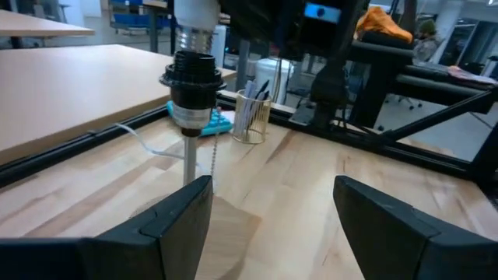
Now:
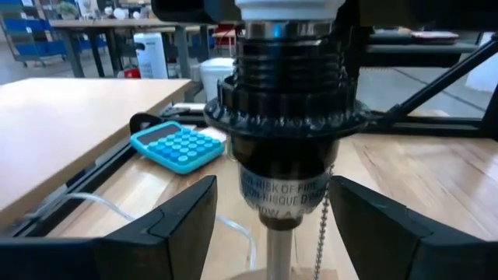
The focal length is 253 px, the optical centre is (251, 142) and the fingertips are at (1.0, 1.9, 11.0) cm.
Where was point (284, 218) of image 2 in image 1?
[192, 128]
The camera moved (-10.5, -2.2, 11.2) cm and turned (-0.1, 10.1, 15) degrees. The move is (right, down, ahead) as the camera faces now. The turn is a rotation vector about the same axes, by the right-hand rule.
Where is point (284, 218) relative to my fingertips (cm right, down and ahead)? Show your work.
Match in image 1: (192, 128)
Lens distortion: small
Corrected for the turn = (192, 128) rotated by (0.1, -10.1, -15) degrees = (141, 149)
Disparity in x = 141 - 284 = -143 px
Pixels from centre = 141 - 251 = -110 px
Depth = (focal length * move right - pixels from centre * move ahead) / disparity = (253 * (-10.5) - (-110) * 11.2) / (-143) = (-2656.5 - (-1232)) / (-143) = -1424.5 / (-143) = 10.0 cm
Right of the camera = (x - centre x) * depth / focal length = (284 - 251) * 10.0 / 253 = 1.3 cm
Down from the camera = (y - centre y) * depth / focal length = (218 - 142) * 10.0 / 253 = 3.0 cm
From the fingertips = (right, down, depth) - fingertips = (1.3, 3.0, 10.0) - (1.0, 1.9, 11.0) = (0.3, 1.1, -1.0) cm
Would closing now pinch that exact spot? yes
